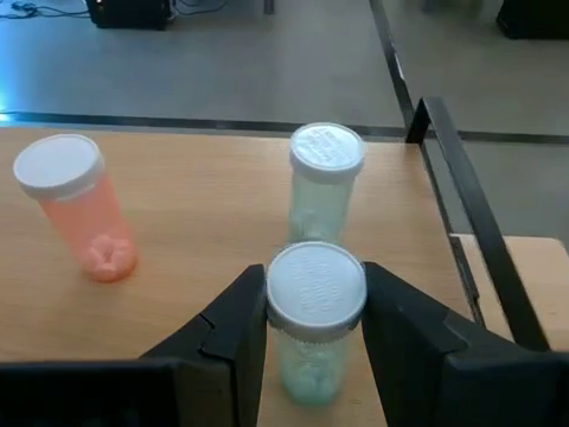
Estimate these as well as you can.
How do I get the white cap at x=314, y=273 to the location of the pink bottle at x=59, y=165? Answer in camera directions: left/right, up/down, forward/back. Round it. Left: 3 in; up: 1 in; forward: 1 in
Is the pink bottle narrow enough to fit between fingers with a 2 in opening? Yes
